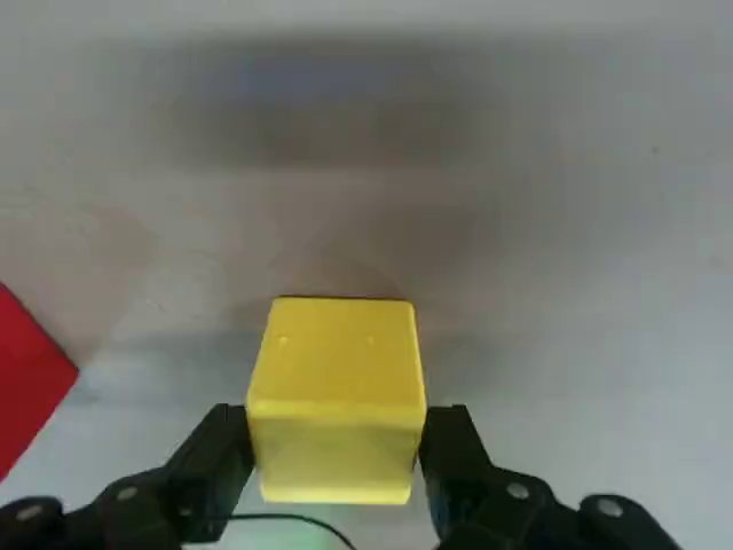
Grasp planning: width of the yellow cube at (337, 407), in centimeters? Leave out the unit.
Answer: 4.8
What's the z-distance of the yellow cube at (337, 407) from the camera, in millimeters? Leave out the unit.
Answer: 117
